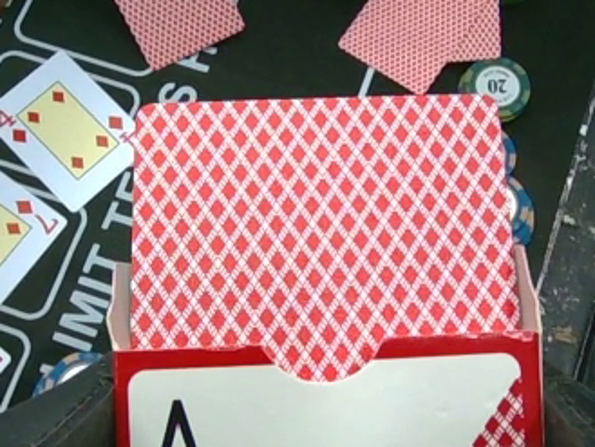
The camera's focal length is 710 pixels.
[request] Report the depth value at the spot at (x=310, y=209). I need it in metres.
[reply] Somewhere near 0.116 metres.
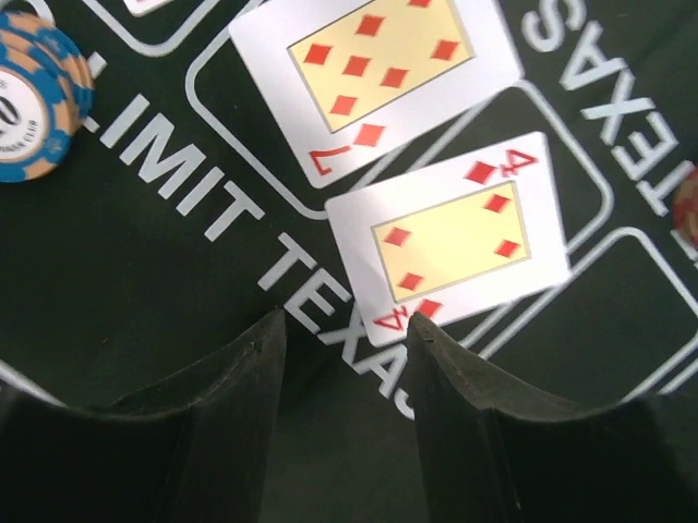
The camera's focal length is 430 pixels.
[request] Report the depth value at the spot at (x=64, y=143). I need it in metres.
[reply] Somewhere near 0.133 metres.
